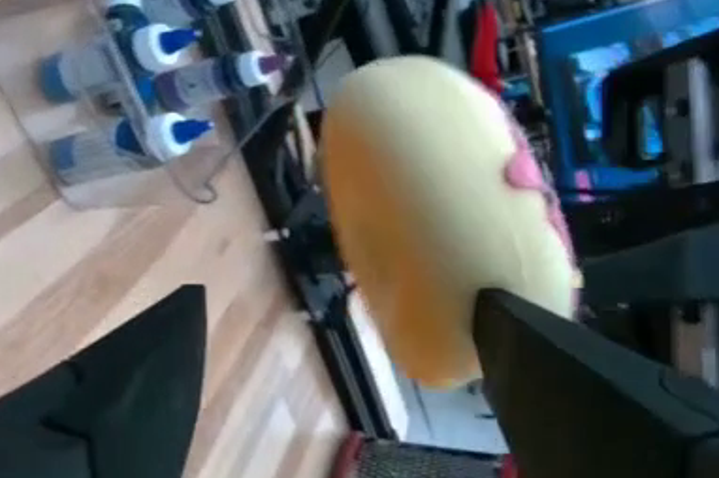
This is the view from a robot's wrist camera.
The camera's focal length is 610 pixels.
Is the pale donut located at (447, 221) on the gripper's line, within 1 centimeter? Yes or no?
No
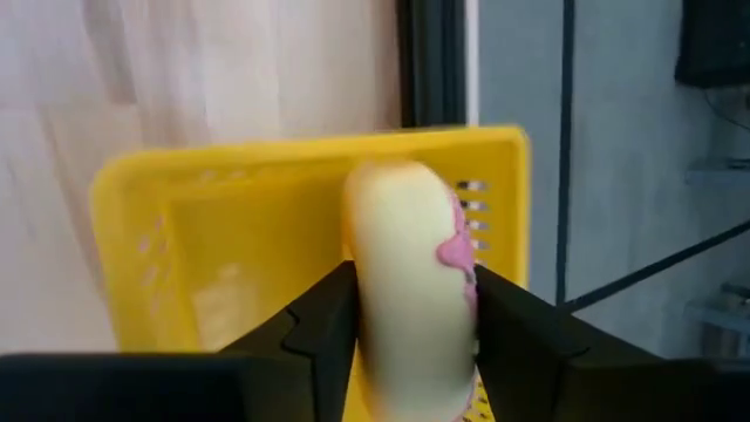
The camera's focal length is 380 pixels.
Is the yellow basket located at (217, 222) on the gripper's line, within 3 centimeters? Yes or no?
No
